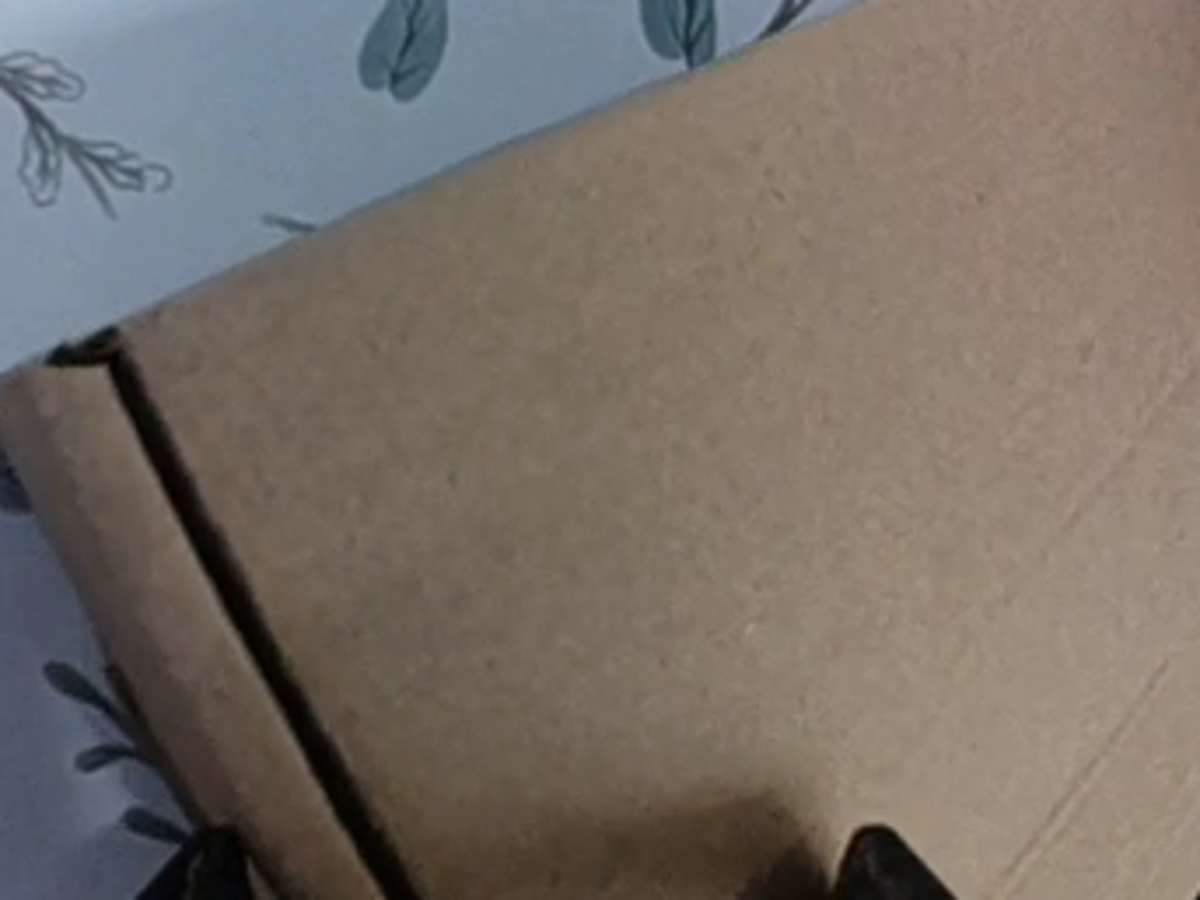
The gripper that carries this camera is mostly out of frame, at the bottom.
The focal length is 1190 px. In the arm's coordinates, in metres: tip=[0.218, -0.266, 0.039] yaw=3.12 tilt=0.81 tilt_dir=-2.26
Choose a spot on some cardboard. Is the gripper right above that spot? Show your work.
Cardboard: at (820, 442)
Spot straight below the gripper: (545, 893)
Error right in the picture ~ 0.018 m
Error up in the picture ~ 0.039 m
Picture right, in the arm's axes = (cos(yaw), sin(yaw)) = (cos(3.12), sin(3.12)) = (-1.000, 0.022)
Picture up, in the arm's axes = (-sin(yaw), cos(yaw)) = (-0.022, -1.000)
Move = error right * picture right + error up * picture up = 0.018 * (-1.000, 0.022) + 0.039 * (-0.022, -1.000) = (-0.019, -0.039) m
New position = tip + move = (0.218, -0.266) + (-0.019, -0.039) = (0.199, -0.305) m
Distance to move = sqrt((-0.019)**2 + (-0.039)**2) = 0.043 m
Lined up (within 0.02 m)? 0.043 >= 0.02, so no
